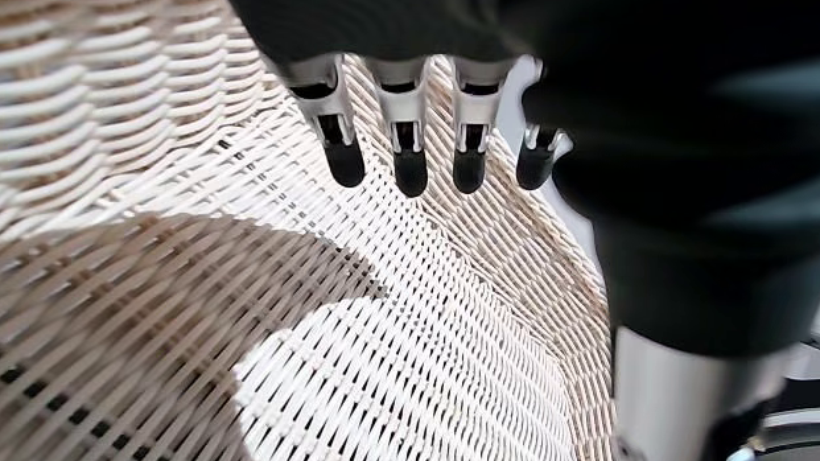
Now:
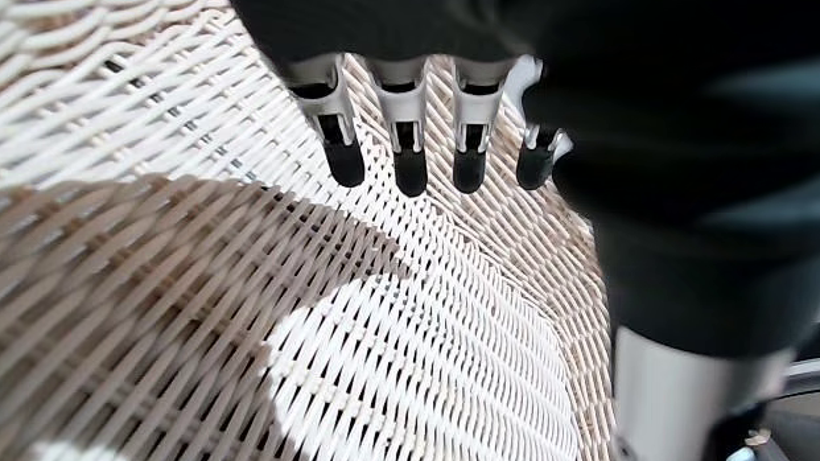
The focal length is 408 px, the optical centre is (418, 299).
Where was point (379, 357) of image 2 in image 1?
[400, 377]
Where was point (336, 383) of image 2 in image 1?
[365, 394]
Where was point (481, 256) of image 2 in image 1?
[494, 296]
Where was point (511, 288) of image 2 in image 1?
[521, 326]
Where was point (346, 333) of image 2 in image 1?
[375, 354]
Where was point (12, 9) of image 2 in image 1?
[164, 108]
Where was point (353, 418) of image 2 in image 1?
[377, 424]
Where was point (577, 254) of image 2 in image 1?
[582, 299]
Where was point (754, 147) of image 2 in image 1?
on the gripper
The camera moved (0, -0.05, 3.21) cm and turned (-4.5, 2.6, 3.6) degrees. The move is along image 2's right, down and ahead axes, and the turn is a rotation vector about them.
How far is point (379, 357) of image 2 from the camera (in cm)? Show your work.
In image 1: (400, 377)
Lens distortion: small
Corrected for the turn = (400, 377) rotated by (4.5, -2.6, -3.6) degrees = (386, 346)
Parallax in y = 346 - 357 = -11 px
Pixels from centre = 346 - 299 = 47 px
Depth = (focal length · move down - pixels from centre · move ahead) / parallax = (408 · (-0.05) - 47 · 3.21) / (-11) = (-20.4 - 150.87) / (-11) = -171.27 / (-11) = 15.6 cm
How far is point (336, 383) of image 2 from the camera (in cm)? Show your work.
In image 1: (365, 394)
Lens distortion: small
Corrected for the turn = (365, 394) rotated by (4.5, -2.6, -3.6) degrees = (352, 365)
Parallax in y = 365 - 383 = -18 px
Pixels from centre = 365 - 299 = 66 px
Depth = (focal length · move down - pixels from centre · move ahead) / parallax = (408 · (-0.05) - 66 · 3.21) / (-18) = (-20.4 - 211.86) / (-18) = -232.26 / (-18) = 12.9 cm
